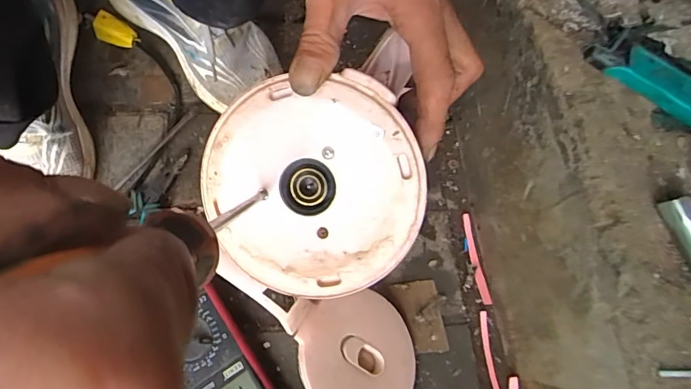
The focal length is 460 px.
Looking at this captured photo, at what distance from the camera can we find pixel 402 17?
267mm

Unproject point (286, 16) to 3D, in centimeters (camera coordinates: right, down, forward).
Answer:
(-8.2, -23.5, 59.2)

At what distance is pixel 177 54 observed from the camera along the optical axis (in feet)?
1.677

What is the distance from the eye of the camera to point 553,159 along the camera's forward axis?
41.9cm

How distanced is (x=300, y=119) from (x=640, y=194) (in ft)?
0.871

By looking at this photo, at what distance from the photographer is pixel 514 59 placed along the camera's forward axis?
1.511 feet

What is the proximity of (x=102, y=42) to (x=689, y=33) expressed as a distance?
605 mm

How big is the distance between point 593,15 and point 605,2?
0.025 metres

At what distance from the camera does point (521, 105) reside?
453 mm

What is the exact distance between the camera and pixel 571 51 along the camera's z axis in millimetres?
419

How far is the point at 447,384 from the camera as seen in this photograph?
0.488m

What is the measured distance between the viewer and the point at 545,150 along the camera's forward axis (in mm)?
428

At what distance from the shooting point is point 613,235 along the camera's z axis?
36.9 centimetres

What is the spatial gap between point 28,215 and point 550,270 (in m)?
0.430

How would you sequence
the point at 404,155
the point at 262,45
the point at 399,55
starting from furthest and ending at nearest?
the point at 262,45 → the point at 399,55 → the point at 404,155

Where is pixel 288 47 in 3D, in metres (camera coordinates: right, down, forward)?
(-0.077, -0.190, 0.580)

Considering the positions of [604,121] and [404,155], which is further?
[604,121]

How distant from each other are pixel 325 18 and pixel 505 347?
393 mm

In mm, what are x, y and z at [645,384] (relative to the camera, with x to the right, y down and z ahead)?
(197, 128, 349)

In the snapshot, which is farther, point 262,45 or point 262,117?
point 262,45

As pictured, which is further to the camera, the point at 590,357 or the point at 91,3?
the point at 91,3

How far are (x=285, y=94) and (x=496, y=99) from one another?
0.919ft

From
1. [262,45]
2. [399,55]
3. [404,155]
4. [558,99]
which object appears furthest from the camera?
[262,45]
